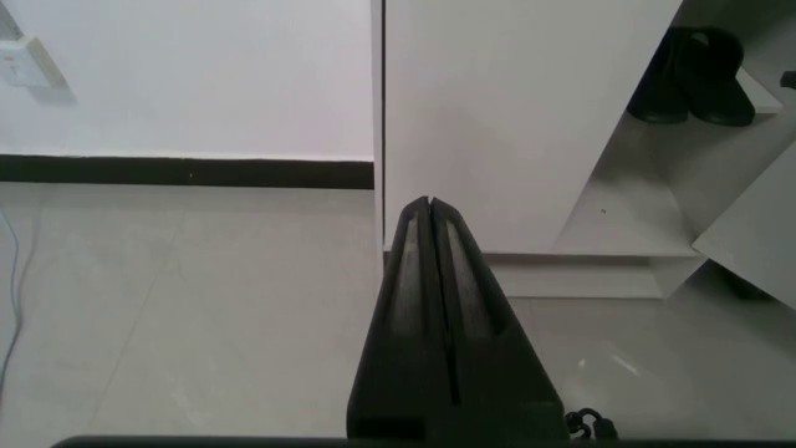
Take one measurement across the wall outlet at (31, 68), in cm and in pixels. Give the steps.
True span: about 6.4 cm
Opposite edges: (31, 37), (31, 86)
Span in the image = 86 - 37 = 49 px
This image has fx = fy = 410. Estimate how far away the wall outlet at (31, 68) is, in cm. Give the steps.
Depth = focal length * true span / span in the image = 410 * 6.4 / 49 = 53.6 cm
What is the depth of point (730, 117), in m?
0.381
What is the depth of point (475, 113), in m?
0.344
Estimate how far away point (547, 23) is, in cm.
28.8
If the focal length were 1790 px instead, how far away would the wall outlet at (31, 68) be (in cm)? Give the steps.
Depth = focal length * true span / span in the image = 1790 * 6.4 / 49 = 233.8 cm
